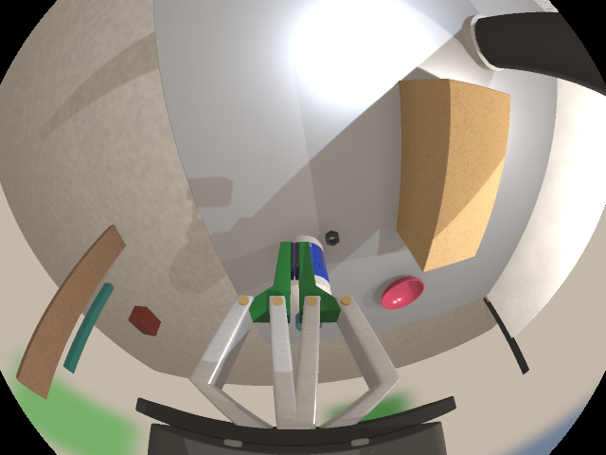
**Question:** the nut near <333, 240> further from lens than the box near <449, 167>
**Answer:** Yes.

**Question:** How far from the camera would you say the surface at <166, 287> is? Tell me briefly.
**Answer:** Around 1.532 m.

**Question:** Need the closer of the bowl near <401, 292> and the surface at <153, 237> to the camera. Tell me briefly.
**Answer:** It's the bowl near <401, 292>.

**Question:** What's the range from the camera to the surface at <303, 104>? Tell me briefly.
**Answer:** 0.203 m.

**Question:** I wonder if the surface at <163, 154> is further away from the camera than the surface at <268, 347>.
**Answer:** No.

